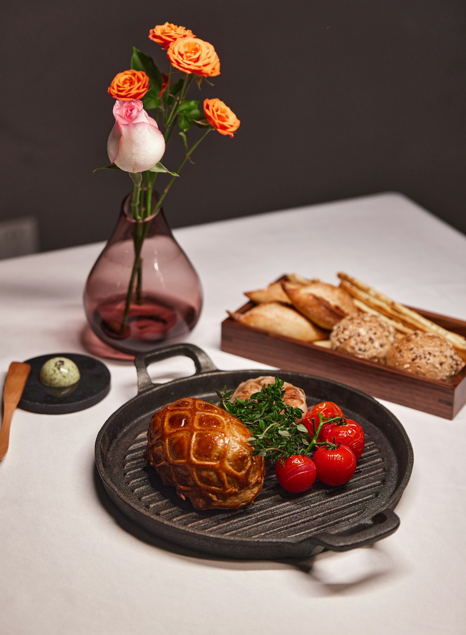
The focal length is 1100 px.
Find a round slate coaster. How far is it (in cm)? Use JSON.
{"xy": [70, 395], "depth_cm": 106.0}
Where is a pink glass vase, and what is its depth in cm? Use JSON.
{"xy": [141, 286], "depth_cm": 111.4}
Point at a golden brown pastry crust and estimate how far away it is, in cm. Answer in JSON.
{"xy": [204, 455], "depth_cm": 88.3}
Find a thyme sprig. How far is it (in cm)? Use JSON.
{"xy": [270, 422], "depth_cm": 91.0}
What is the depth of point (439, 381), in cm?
104.3
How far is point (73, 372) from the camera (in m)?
1.075
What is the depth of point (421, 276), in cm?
137.7
